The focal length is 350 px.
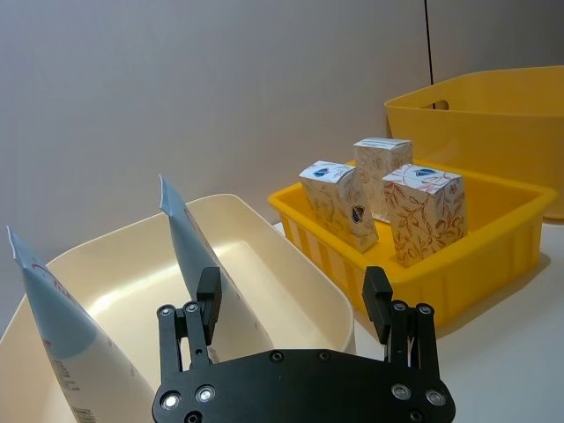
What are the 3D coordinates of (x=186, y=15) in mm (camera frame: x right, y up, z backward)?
(-111, 231, -402)

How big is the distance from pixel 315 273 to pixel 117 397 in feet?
0.50

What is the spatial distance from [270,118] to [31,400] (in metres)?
0.40

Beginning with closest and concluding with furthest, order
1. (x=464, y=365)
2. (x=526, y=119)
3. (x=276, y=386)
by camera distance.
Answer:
(x=276, y=386)
(x=464, y=365)
(x=526, y=119)

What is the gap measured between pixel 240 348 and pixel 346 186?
19.5 cm

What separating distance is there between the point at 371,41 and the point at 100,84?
0.37m

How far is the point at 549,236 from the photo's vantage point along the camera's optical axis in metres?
0.34

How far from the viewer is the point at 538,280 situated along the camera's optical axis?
0.30 m

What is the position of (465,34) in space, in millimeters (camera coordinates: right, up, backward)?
(306, 295, -568)

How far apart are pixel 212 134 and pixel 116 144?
0.12m

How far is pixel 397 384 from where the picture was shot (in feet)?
0.36

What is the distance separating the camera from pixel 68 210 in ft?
1.37

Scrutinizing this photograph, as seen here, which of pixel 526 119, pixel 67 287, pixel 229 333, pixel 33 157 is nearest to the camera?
pixel 229 333

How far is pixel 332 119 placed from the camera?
1.700ft

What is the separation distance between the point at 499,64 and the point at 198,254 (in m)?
0.67

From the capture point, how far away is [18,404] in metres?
0.27

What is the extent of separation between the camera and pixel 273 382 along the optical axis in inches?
4.38

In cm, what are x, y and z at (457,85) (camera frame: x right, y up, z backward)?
(29.9, 21.7, -58.2)

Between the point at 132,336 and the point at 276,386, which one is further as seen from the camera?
the point at 132,336

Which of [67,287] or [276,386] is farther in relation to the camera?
[67,287]

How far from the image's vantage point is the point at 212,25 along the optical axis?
416mm

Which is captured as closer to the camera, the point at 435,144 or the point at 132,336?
the point at 132,336

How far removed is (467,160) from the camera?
423 millimetres
